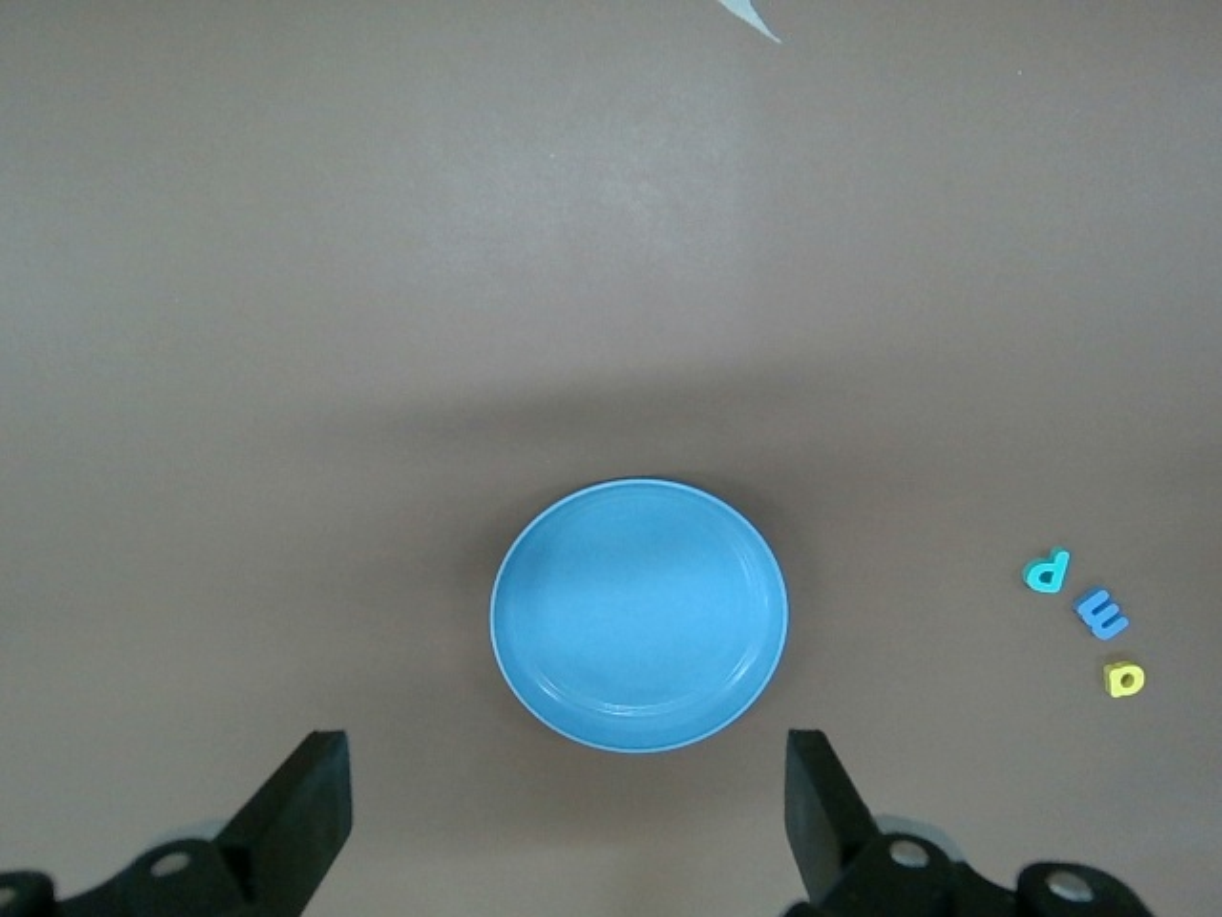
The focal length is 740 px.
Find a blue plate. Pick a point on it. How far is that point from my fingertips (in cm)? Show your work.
Where the fingertips would meet: at (570, 746), depth: about 16.4 cm
Blue plate: at (642, 610), depth: about 51.0 cm
Ahead = object depth - fingertip depth = 51.0 - 16.4 = 34.6 cm
Right of the fingertips: about 2.8 cm
Down from the fingertips: about 3.6 cm
Distance = sqrt(ahead^2 + right^2 + down^2) = sqrt(34.6^2 + 2.8^2 + 3.6^2) = 34.9 cm
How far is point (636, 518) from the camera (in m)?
0.492
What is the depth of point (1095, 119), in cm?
44.2
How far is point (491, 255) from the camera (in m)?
0.454
